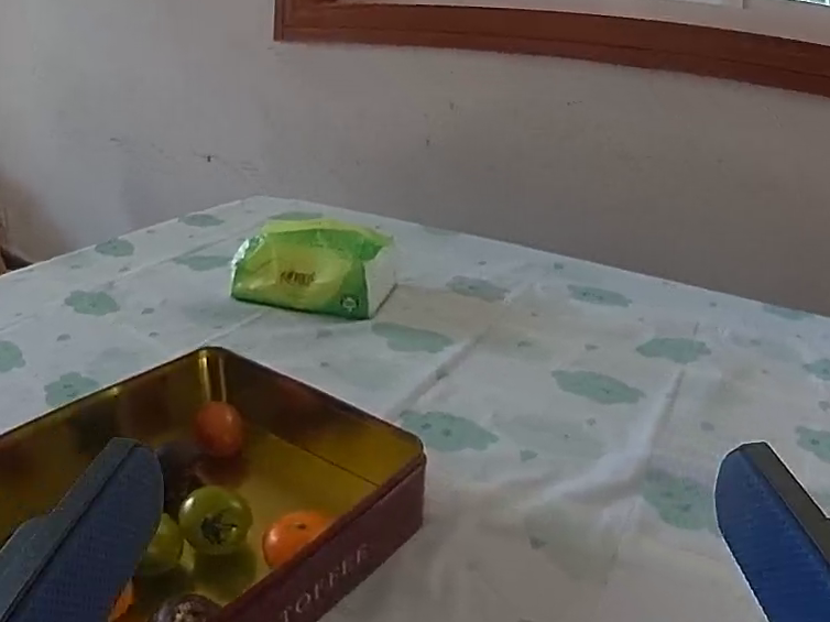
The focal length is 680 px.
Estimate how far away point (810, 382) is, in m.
0.503
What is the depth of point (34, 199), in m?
1.784
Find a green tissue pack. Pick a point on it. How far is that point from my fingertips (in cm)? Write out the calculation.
Where the fingertips would meet: at (442, 436), depth: about 12.9 cm
Green tissue pack: at (314, 265), depth: about 58.4 cm
Ahead = object depth - fingertip depth = 58.4 - 12.9 = 45.5 cm
Right of the fingertips: about -10.8 cm
Down from the fingertips: about -2.2 cm
Distance = sqrt(ahead^2 + right^2 + down^2) = sqrt(45.5^2 + (-10.8)^2 + (-2.2)^2) = 46.8 cm
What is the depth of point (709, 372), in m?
0.520
